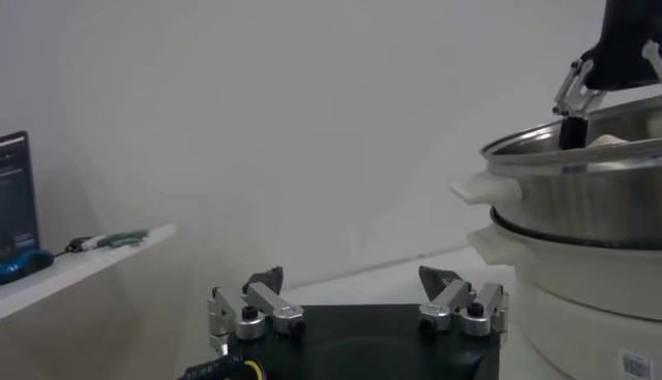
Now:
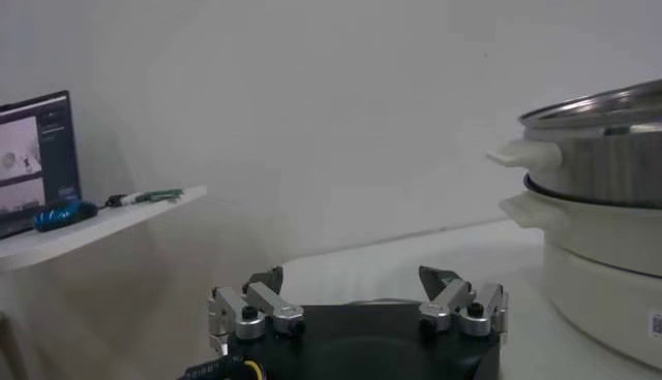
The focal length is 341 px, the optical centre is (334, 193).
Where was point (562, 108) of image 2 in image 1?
[521, 137]
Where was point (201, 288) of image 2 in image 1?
[174, 330]
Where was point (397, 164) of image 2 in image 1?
[371, 193]
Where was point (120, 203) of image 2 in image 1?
[81, 248]
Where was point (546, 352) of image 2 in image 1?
out of view
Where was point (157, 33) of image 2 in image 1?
[121, 70]
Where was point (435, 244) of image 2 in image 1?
[413, 272]
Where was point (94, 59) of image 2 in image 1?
[55, 98]
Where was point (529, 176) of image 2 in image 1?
[495, 209]
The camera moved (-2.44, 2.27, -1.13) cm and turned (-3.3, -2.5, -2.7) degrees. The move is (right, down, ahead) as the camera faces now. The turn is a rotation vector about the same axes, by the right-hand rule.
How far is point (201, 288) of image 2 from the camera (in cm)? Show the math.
In image 1: (174, 330)
Lens distortion: small
Corrected for the turn = (174, 330) rotated by (3.3, 2.5, 2.7) degrees = (189, 298)
Parallax in x = 189 - 201 = -12 px
Pixels from centre = 189 - 334 = -145 px
Depth = (focal length · move right - pixels from centre · move ahead) / parallax = (341 · (-2.44) - (-145) · (-1.13)) / (-12) = (-832.04 - 163.85) / (-12) = -995.89 / (-12) = 83.0 cm
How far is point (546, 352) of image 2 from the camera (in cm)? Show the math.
In image 1: out of view, so can't triangulate
Estimated depth ≈ 32.6 cm
